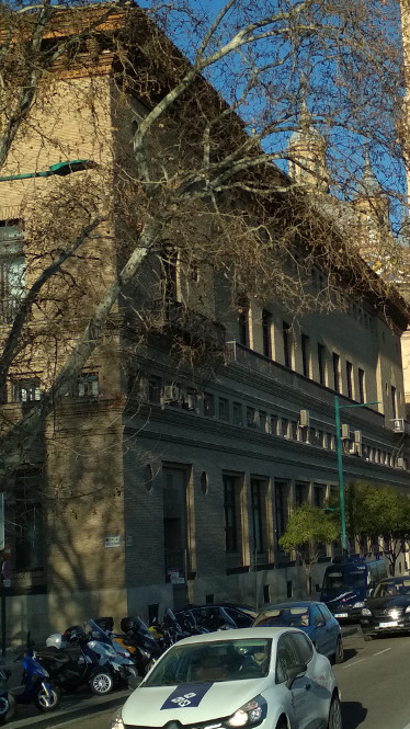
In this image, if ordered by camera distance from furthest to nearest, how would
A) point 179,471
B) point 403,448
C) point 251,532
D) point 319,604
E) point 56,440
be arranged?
point 403,448, point 251,532, point 179,471, point 56,440, point 319,604

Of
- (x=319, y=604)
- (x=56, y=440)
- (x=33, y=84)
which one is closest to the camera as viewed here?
(x=33, y=84)

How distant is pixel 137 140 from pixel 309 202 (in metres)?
3.04

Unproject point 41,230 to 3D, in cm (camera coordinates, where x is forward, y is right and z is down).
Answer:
(1934, -277, -226)

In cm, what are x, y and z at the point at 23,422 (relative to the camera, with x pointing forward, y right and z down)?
(1818, -288, 92)

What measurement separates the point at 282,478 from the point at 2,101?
3077 cm

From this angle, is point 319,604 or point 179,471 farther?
point 179,471

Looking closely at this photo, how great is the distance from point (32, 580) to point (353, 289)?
1453 cm

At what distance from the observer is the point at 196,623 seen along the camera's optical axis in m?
26.5

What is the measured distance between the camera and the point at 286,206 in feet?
67.7

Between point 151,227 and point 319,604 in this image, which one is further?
point 319,604

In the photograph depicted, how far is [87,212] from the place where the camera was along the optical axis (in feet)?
62.7

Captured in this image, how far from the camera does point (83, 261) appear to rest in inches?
960

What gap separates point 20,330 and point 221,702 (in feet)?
32.2

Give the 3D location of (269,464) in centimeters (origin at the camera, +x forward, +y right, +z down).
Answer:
(4510, 251, 390)

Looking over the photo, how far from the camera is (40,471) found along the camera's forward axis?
30.6 meters

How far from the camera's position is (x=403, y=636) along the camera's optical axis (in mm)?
30656

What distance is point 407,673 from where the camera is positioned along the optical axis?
20.2 m

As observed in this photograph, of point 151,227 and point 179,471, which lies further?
point 179,471

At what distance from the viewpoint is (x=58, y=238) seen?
19627mm

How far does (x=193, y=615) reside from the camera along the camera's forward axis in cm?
2671

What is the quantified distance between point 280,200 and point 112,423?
10050mm

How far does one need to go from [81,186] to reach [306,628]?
927 cm
